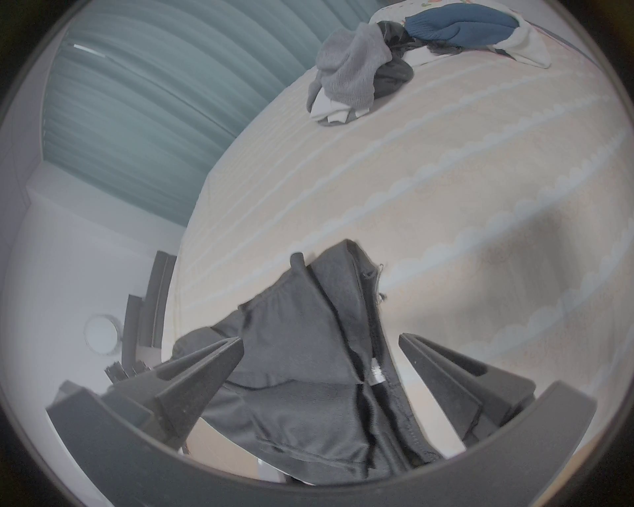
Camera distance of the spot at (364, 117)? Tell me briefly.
Looks like 8.7 inches.
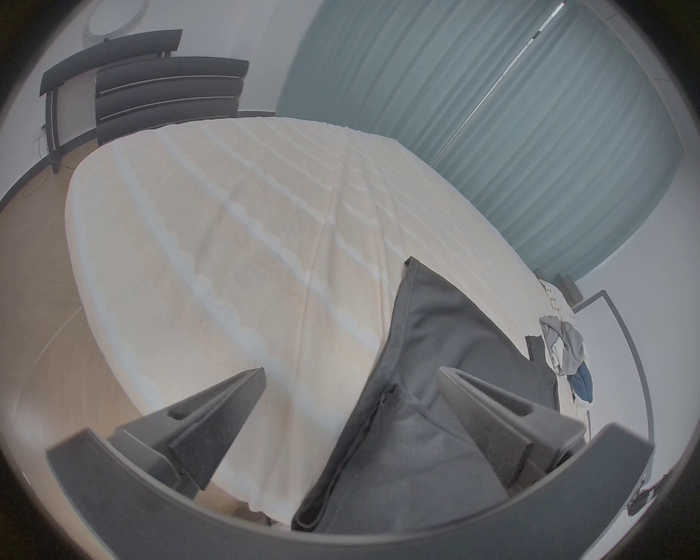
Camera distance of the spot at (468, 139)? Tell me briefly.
Looks like 39.8 inches.
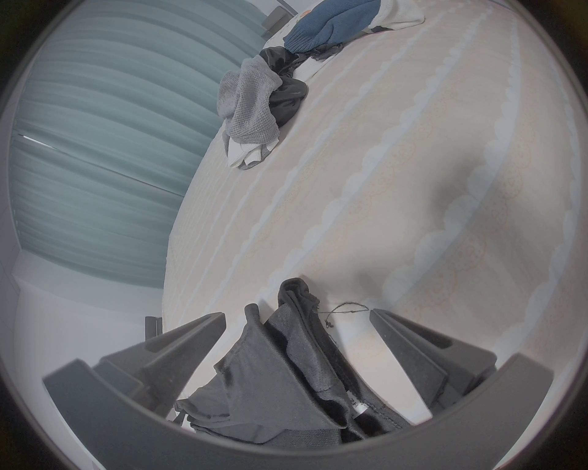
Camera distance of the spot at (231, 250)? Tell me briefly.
Looks like 9.6 inches.
